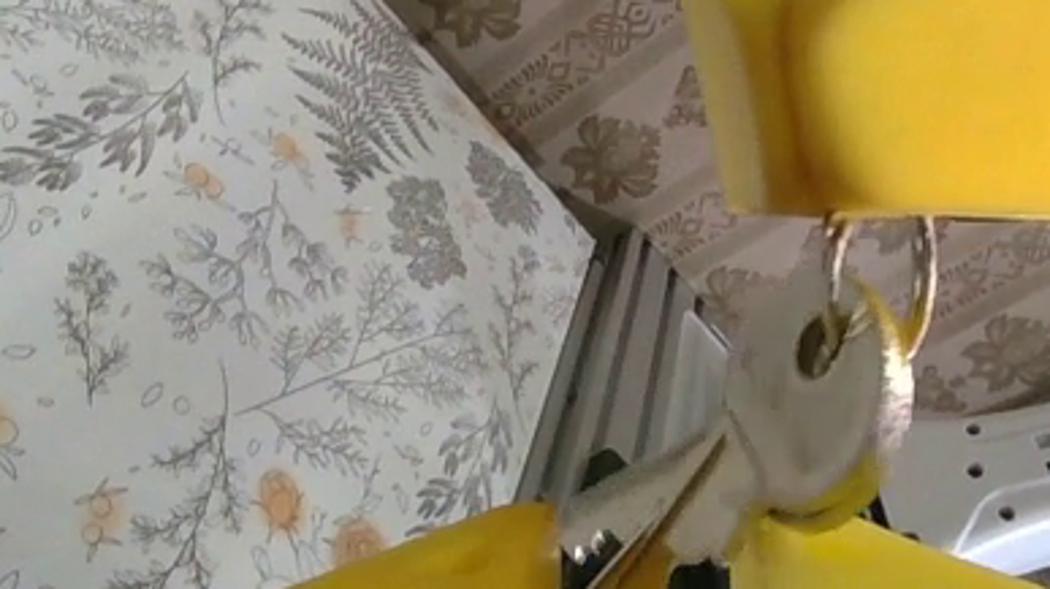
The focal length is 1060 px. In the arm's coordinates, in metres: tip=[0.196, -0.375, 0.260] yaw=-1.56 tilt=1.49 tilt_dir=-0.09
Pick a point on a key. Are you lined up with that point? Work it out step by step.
Key: at (815, 405)
Going straight down, the gripper lands at: (648, 548)
Error right in the picture ≈ -0.009 m (as if seen from straight overhead; perspective puts the point's pixel right of the landing spot)
Error up in the picture ≈ -0.004 m
Picture right, in the arm's axes = (cos(yaw), sin(yaw)) = (cos(-1.56), sin(-1.56)) = (0.011, -1.000)
Picture up, in the arm's axes = (-sin(yaw), cos(yaw)) = (1.000, 0.011)
Move = error right * picture right + error up * picture up = -0.009 * (0.011, -1.000) + (-0.004) * (1.000, 0.011) = (-0.004, 0.009) m
Target = tip + move = (0.196, -0.375) + (-0.004, 0.009) = (0.192, -0.366) m
Length of the move = sqrt((-0.004)^2 + 0.009^2) = 0.010 m
Lined up (within 0.02 m)? 0.010 < 0.02, so yes
